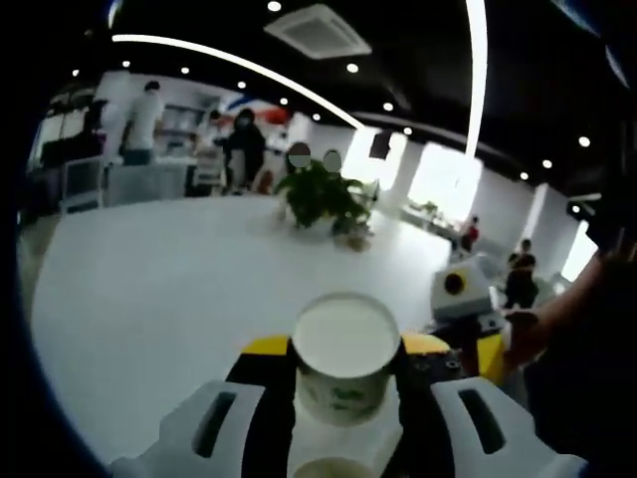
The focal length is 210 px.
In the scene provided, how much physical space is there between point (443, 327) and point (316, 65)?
417.8cm

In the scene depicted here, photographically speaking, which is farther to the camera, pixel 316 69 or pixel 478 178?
pixel 478 178

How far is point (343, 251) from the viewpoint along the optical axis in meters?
0.835

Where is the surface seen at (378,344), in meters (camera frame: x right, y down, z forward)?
(0.018, 0.045, 0.089)

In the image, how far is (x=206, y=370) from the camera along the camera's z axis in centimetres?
22.6

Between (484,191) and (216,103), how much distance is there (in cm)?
679.3

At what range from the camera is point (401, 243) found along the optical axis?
1.219 metres

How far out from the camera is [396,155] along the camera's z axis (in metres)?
5.135

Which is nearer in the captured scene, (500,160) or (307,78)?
(307,78)

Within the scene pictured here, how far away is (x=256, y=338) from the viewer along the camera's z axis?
12.92 inches

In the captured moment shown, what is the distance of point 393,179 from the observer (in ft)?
17.324

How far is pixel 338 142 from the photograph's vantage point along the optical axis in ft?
18.655

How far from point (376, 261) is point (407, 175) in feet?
16.194

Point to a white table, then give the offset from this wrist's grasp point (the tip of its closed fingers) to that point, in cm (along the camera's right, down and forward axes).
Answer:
(179,289), offset (-33.9, 4.3, 22.5)

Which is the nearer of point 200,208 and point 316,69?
point 200,208

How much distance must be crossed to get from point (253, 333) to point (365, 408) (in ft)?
1.000

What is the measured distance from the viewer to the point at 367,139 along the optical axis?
5.340m

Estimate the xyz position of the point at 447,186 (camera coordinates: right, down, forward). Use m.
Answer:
(2.693, -1.472, 4.706)
